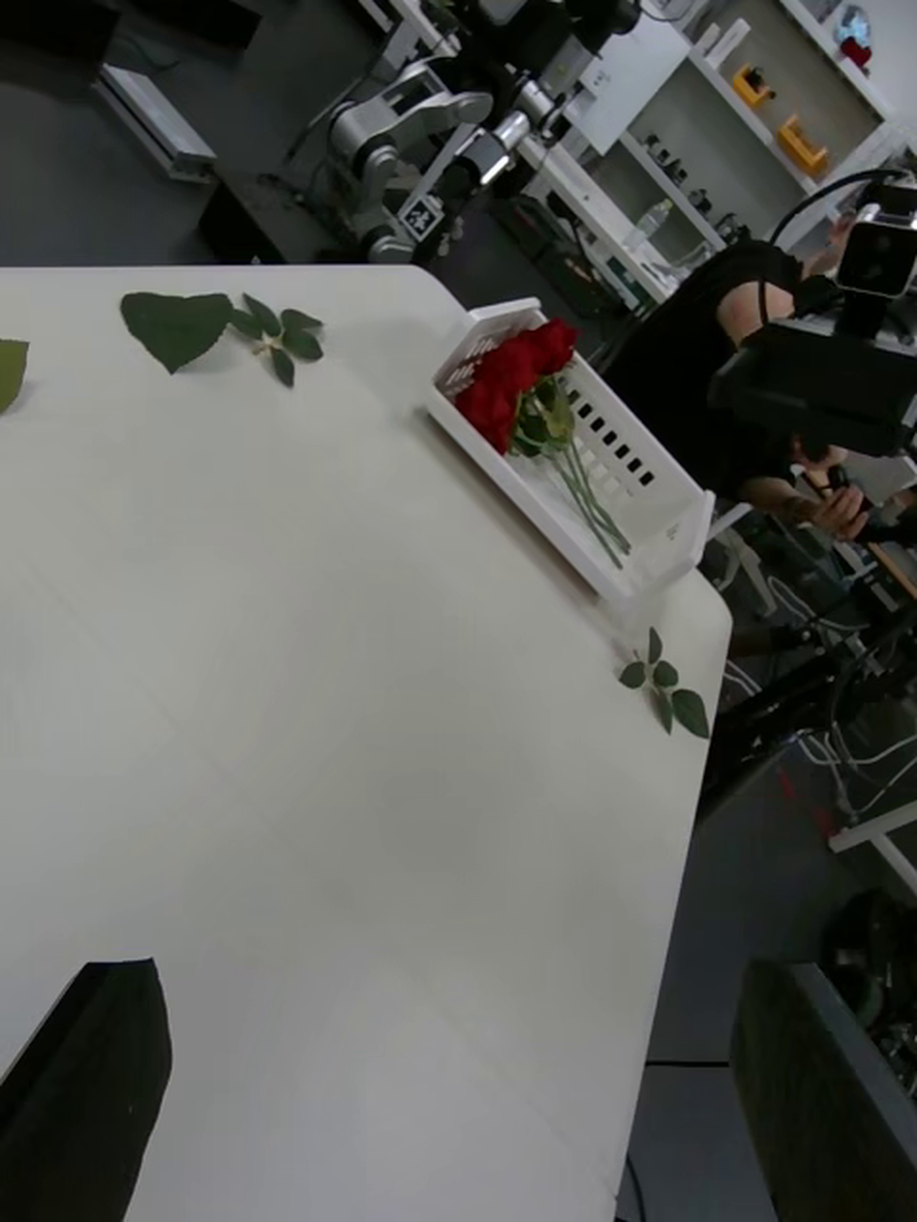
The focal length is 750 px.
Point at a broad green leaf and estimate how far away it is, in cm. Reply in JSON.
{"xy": [176, 333], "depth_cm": 61.2}
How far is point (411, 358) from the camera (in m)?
0.925
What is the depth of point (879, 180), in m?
0.440
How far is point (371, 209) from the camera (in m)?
2.243
